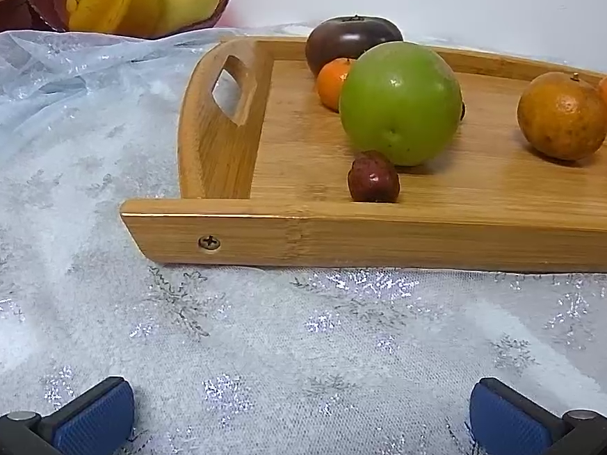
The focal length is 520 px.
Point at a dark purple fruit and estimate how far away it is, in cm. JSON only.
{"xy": [371, 180], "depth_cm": 20.2}
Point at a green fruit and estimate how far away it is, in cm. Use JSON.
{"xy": [402, 95], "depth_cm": 21.4}
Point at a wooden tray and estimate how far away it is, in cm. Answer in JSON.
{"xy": [263, 174], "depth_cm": 23.9}
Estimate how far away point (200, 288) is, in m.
0.189
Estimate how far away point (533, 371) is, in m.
0.165
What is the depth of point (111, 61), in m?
0.370
